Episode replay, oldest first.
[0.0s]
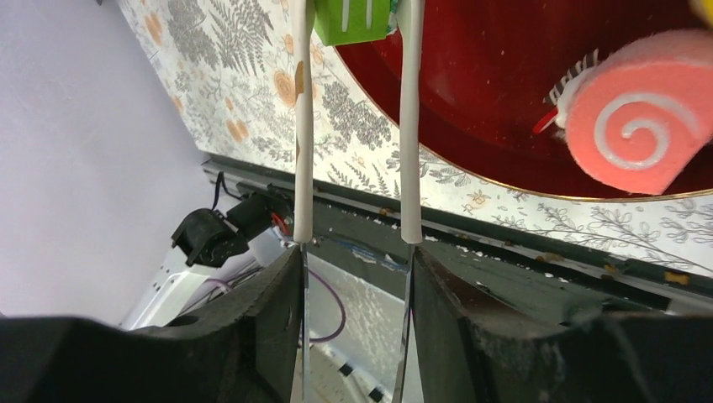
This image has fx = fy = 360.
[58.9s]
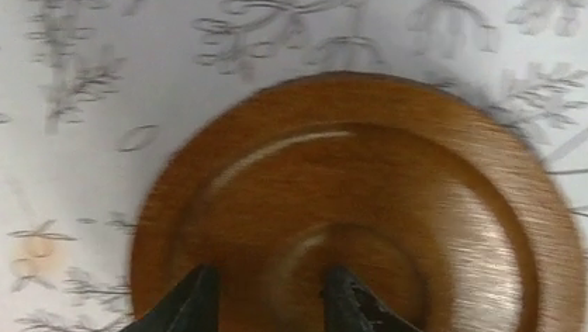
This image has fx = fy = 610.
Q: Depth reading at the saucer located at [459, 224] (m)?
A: 0.143 metres
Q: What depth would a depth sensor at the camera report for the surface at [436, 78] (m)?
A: 0.139 metres
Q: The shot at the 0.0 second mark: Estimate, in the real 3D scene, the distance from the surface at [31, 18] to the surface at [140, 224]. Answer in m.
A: 0.408 metres
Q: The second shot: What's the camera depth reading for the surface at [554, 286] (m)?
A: 0.144 metres
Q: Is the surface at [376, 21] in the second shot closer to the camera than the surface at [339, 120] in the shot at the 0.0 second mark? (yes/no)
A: yes
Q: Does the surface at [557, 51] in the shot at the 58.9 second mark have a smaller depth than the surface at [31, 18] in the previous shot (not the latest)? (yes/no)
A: yes
